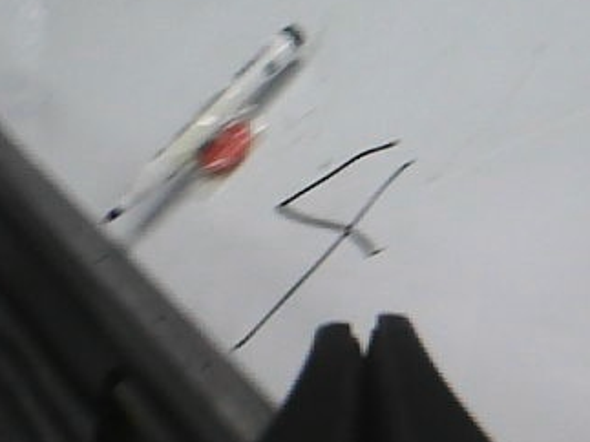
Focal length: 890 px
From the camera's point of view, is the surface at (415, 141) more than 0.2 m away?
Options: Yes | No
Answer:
Yes
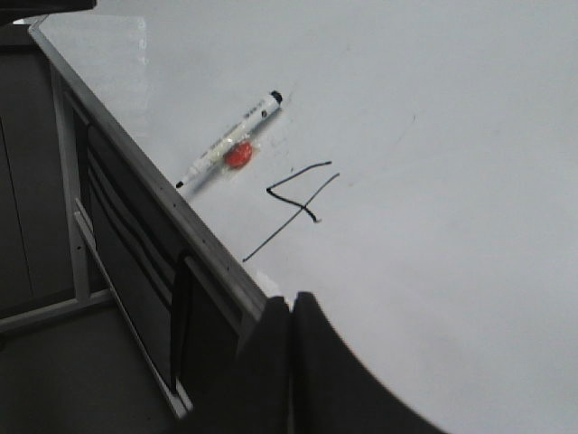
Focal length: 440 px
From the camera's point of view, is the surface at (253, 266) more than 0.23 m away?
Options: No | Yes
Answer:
Yes
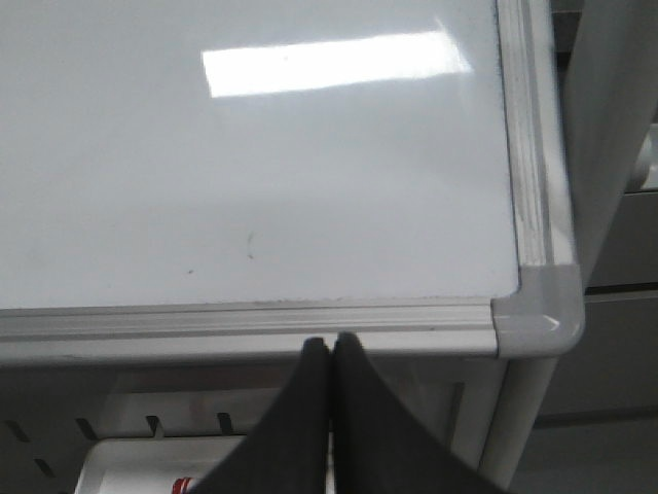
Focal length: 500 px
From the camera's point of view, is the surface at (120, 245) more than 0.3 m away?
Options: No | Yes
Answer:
No
